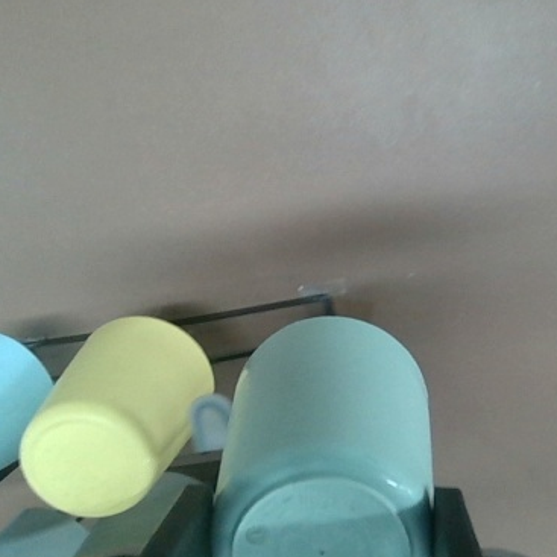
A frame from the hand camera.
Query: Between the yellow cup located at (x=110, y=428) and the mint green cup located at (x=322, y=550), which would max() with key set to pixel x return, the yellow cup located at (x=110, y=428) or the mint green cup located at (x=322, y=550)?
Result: The mint green cup.
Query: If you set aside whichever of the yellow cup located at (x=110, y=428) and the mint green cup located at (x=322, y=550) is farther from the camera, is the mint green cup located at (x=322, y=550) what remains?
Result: Yes.
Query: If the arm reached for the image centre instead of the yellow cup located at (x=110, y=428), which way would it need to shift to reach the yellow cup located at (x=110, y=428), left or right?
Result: Left.
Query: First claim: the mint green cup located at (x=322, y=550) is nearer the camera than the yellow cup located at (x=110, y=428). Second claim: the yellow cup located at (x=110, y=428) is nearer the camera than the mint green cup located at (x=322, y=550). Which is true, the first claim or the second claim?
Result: The first claim.
